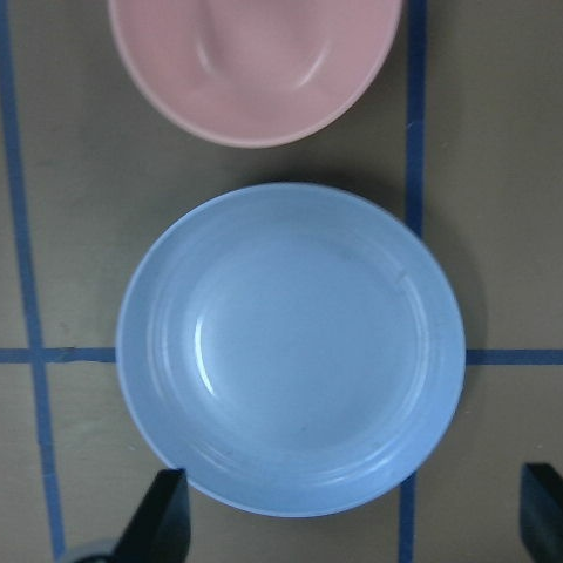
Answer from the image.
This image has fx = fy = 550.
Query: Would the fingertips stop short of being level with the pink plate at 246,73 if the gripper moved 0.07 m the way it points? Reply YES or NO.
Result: YES
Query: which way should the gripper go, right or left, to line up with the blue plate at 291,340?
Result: left
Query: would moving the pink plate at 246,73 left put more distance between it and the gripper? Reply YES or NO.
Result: YES
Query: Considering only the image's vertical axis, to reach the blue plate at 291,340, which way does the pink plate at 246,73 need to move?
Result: down
